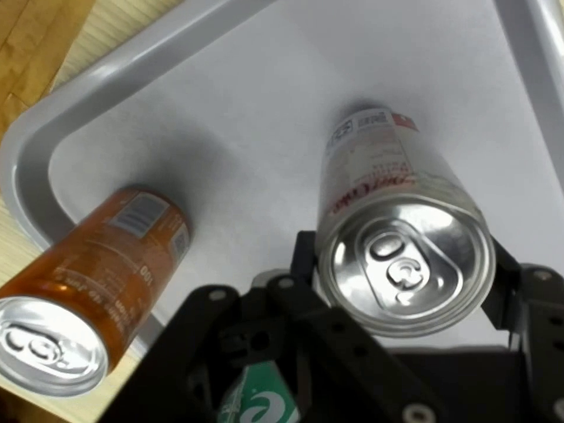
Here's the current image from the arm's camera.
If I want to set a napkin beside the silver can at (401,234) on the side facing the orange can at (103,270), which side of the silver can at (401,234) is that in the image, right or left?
Left.
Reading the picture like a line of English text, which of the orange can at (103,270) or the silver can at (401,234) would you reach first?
The orange can.
